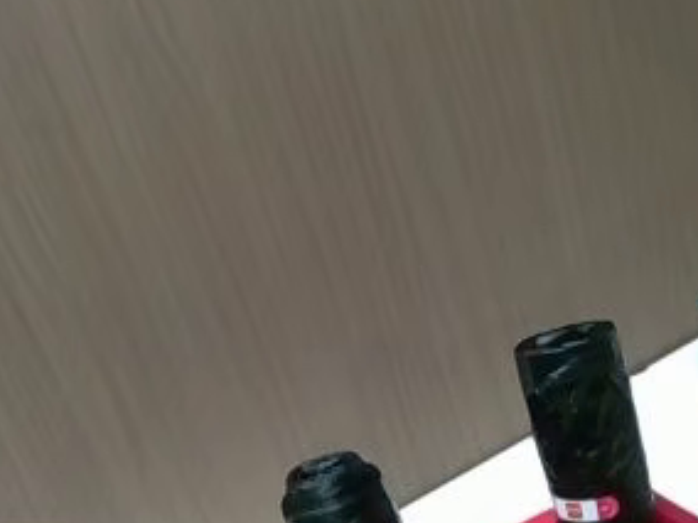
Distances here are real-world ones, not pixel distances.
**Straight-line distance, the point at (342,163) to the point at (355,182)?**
15 mm

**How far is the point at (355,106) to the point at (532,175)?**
roughly 138 mm

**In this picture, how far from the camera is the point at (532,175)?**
647 mm.

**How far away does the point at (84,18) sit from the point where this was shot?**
That's 516 mm.

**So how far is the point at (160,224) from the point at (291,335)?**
My estimate is 105 mm.

